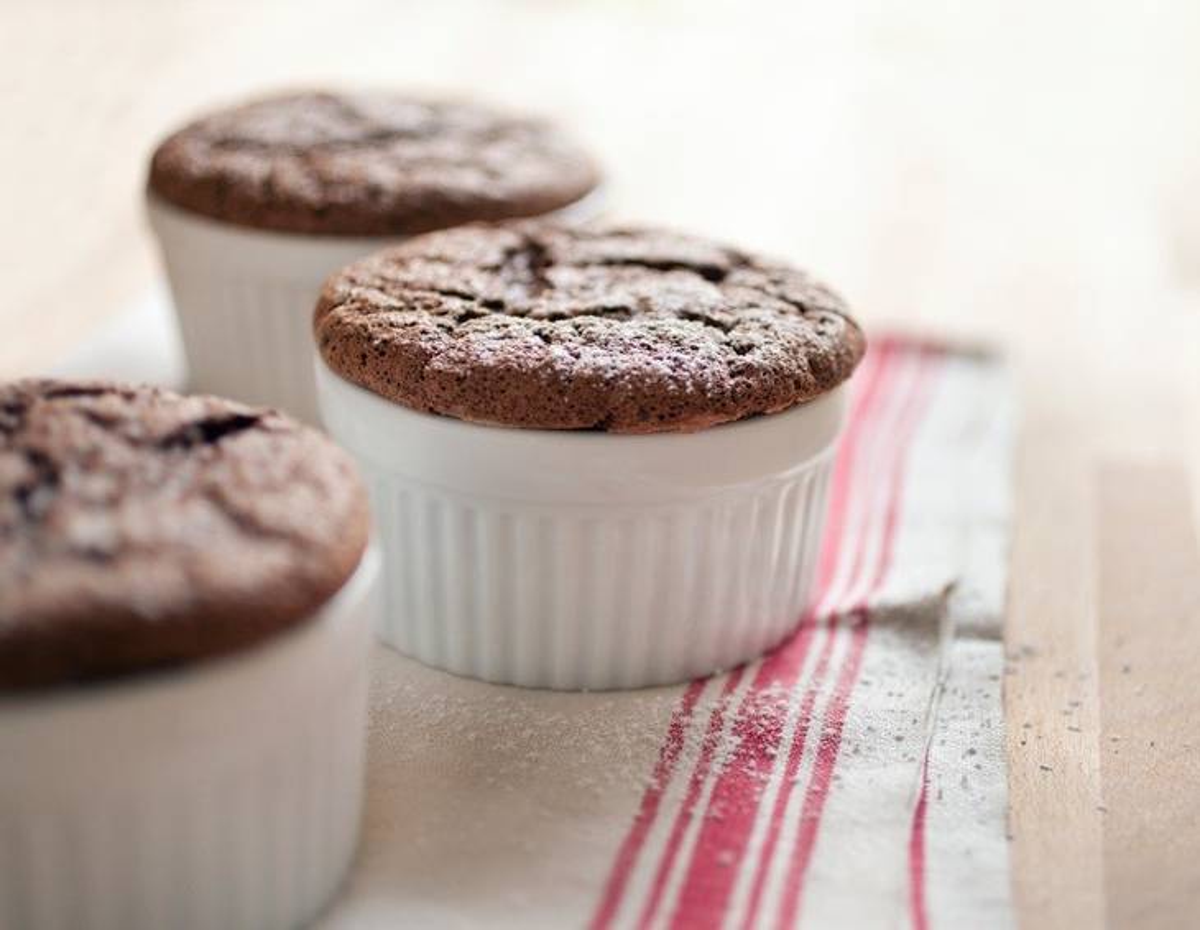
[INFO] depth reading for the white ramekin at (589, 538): 39.9 centimetres
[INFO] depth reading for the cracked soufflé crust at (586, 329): 40.2 centimetres
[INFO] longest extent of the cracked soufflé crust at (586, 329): 9.4 centimetres
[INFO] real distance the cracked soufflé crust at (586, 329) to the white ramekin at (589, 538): 3.6 centimetres
